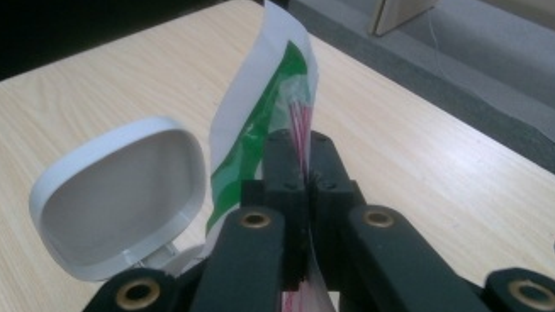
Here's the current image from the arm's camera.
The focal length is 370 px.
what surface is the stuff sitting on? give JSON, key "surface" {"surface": "light wood-grain tabletop"}
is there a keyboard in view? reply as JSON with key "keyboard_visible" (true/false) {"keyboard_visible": false}
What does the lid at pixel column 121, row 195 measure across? 7.5 cm
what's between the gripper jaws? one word packet
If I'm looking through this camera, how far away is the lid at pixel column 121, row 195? 16.1 cm
